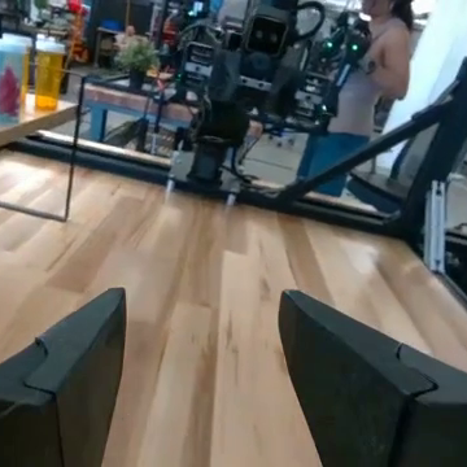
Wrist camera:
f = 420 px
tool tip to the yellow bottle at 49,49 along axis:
34 centimetres.
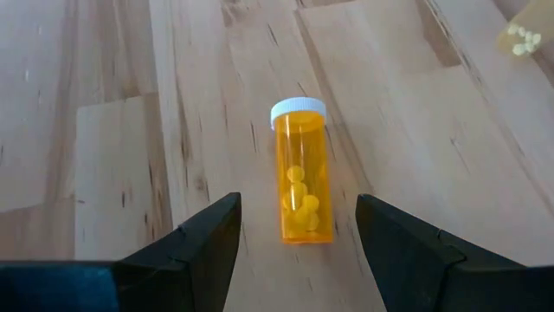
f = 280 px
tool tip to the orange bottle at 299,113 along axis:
3 centimetres.
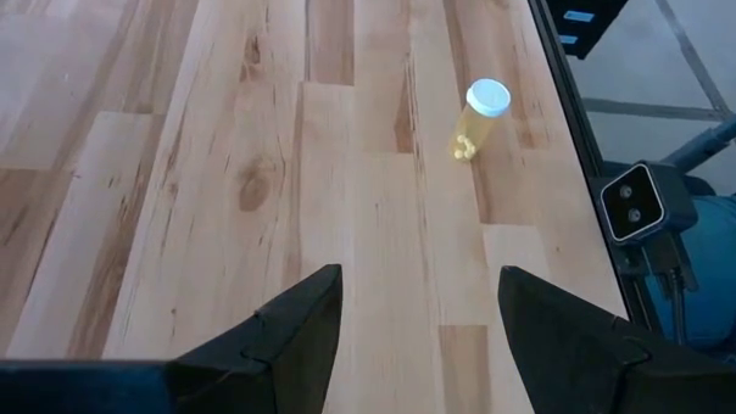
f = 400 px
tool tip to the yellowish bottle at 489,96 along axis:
17 centimetres.
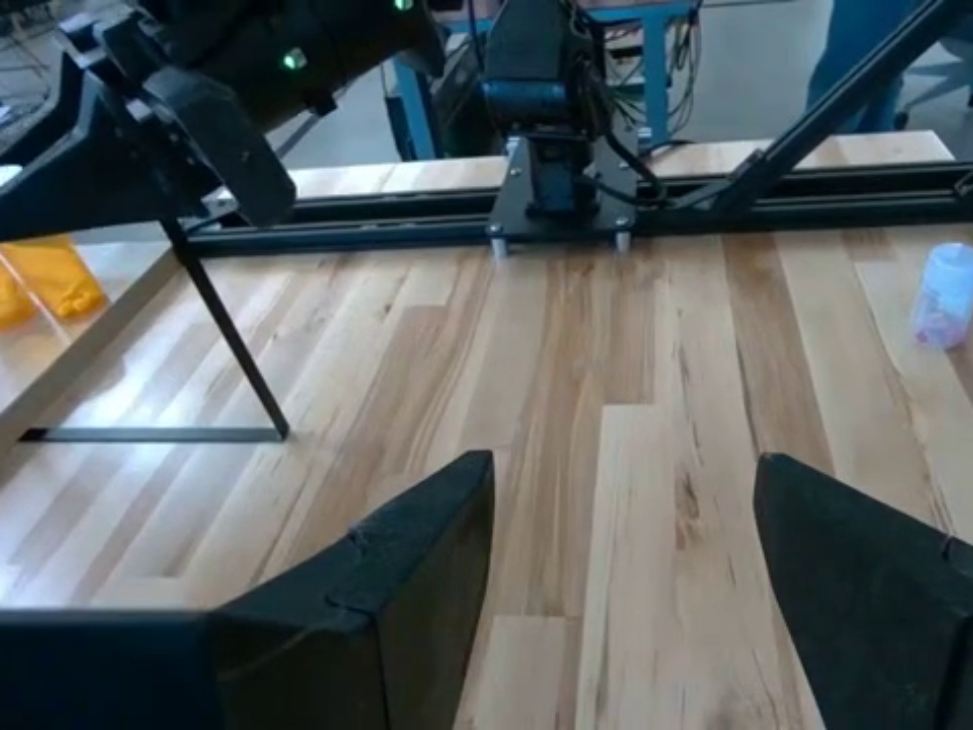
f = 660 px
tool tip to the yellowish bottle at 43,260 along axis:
18 centimetres.
